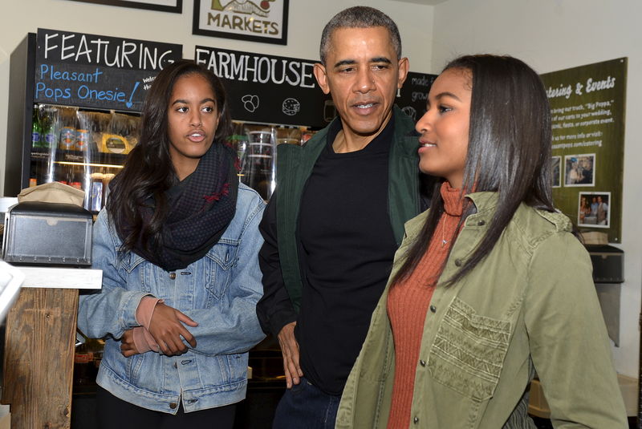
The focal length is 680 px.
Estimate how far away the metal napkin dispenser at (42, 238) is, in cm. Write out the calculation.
Edge pixels: (3, 235), (92, 235)
Real size ≈ 23.4 cm
Size in the image = 92 − 3 = 89 px
Distance = focal length × real size / size in the image = 680 × 23.4 / 89 = 178.8 cm
